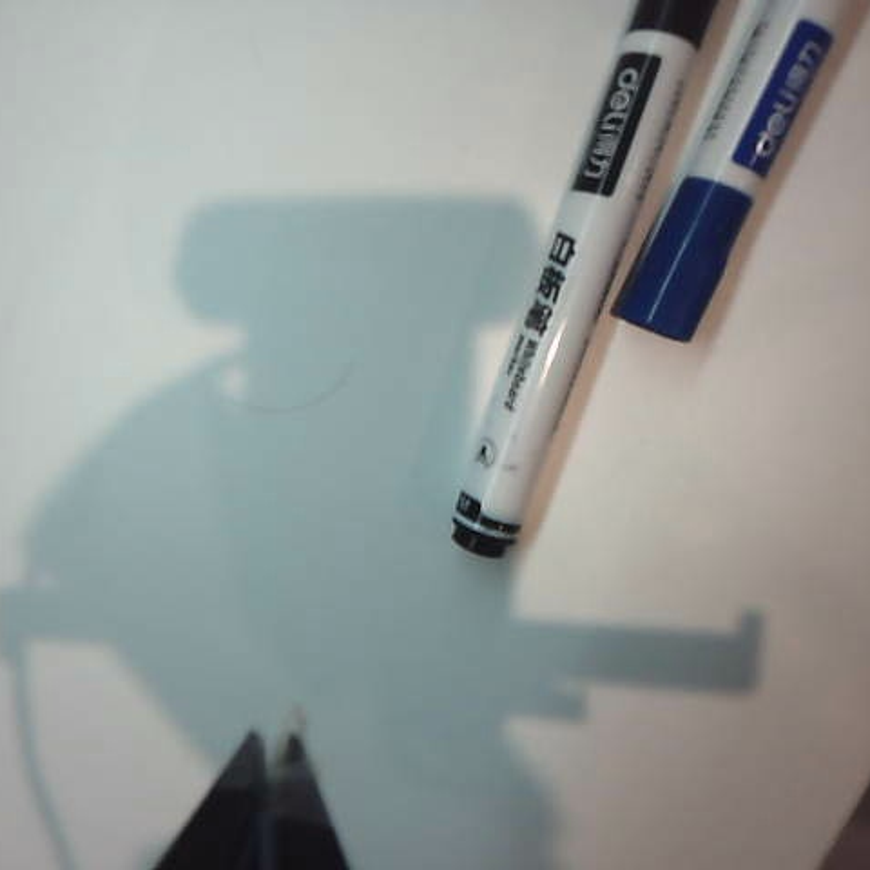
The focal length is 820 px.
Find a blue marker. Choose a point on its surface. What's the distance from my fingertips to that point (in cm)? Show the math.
Where the fingertips would meet: at (270, 767), depth ≈ 9.5 cm
Blue marker: at (680, 267), depth ≈ 16.8 cm
Forward = object depth − fingertip depth = 16.8 − 9.5 = 7.3 cm
Right of the fingertips ≈ 7.6 cm
Down from the fingertips ≈ -7.2 cm
Total distance = √(forward² + right² + down²) = √(7.3² + 7.6² + (-7.2)²) = 12.8 cm
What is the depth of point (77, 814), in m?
0.23
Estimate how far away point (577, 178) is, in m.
0.17
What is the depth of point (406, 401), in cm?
19.5
